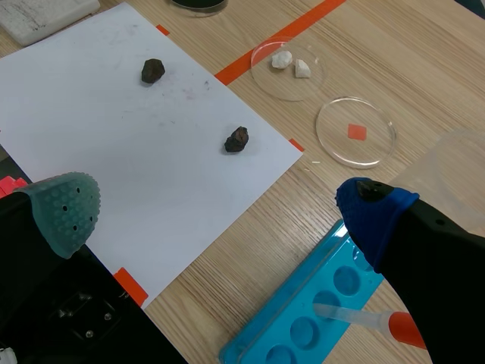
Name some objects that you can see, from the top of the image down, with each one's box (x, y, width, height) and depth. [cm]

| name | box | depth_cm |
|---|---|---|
| white paper sheet | [0, 4, 301, 302] | 30.7 |
| clear petri dish | [251, 37, 75, 64] | 36.1 |
| white rock | [272, 51, 21, 18] | 35.8 |
| dark brown rock | [142, 58, 23, 25] | 32.5 |
| white rock | [296, 59, 15, 19] | 36.1 |
| clear petri dish | [316, 96, 81, 73] | 35.0 |
| dark brown rock | [224, 127, 25, 25] | 30.4 |
| translucent plastic container | [390, 130, 95, 101] | 34.4 |

